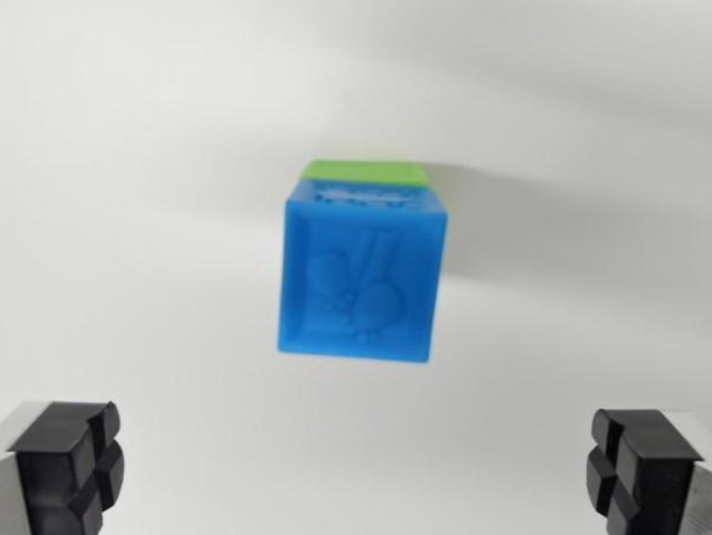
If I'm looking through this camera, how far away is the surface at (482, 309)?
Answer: 0.312 m
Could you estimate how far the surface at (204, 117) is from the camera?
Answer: 0.288 m
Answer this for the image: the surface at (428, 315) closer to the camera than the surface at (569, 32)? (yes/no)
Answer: yes
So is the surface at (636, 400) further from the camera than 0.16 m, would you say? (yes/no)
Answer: yes
